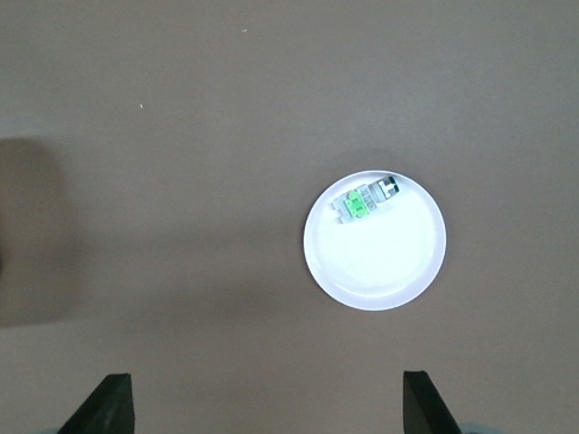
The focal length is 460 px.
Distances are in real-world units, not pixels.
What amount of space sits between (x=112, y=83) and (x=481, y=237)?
52.9 centimetres

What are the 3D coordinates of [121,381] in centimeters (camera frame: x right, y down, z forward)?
(-5.6, 5.5, 15.4)

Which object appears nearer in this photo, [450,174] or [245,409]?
[450,174]

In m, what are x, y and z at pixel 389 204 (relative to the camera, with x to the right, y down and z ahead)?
(0.132, -0.016, 0.602)

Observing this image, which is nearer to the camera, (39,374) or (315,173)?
(315,173)

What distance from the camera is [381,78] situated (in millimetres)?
587

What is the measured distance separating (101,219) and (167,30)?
0.267m

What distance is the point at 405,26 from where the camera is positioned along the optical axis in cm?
57.8

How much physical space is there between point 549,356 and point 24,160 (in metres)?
0.764

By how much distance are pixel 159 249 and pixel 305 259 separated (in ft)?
0.655

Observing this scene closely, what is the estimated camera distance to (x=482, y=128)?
58.7 cm

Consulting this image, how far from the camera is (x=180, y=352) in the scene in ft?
2.113

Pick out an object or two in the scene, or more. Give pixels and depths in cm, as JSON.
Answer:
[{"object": "pink plate", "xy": [379, 266], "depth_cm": 61.3}, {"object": "green-and-grey component", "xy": [364, 200], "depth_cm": 57.6}]

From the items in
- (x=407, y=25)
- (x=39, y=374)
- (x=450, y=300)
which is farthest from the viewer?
(x=39, y=374)

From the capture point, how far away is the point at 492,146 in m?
0.589

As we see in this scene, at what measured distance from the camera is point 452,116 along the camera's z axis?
1.927 feet

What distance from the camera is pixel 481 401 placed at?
629 mm

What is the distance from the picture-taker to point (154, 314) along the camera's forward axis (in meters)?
0.640
